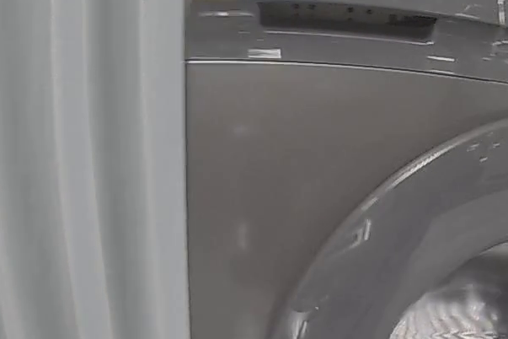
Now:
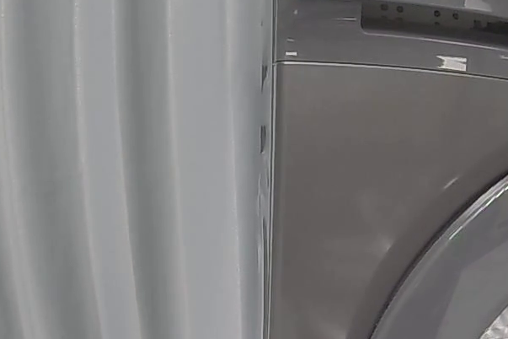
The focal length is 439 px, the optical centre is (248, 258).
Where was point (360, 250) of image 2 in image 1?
[269, 241]
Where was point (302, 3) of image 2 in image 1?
[203, 6]
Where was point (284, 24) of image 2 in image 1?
[190, 25]
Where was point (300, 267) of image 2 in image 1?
[212, 257]
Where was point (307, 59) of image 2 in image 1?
[210, 58]
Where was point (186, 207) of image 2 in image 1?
[156, 202]
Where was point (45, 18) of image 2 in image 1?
[22, 18]
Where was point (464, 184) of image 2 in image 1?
[373, 177]
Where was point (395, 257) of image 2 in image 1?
[305, 249]
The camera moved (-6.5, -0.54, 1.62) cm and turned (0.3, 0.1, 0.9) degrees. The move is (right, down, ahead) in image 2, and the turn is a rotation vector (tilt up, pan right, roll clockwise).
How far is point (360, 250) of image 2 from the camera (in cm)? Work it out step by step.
In image 1: (269, 241)
Lens distortion: small
Without the rotation = (269, 241) rotated by (-0.3, -0.1, -0.9) degrees = (268, 243)
Shift in x = 268 − 360 = -92 px
Pixels from centre = 268 − 248 = 20 px
Depth = (focal length × move right − pixels from centre × move ahead) ÷ shift = (439 × (-6.5) − 20 × 1.62) ÷ (-92) = (-2853.5 − 32.4) ÷ (-92) = -2885.9 ÷ (-92) = 31.4 cm
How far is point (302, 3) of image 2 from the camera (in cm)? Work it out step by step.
In image 1: (203, 6)
Lens distortion: too large to triangulate
Depth by eye ≈ 24.9 cm
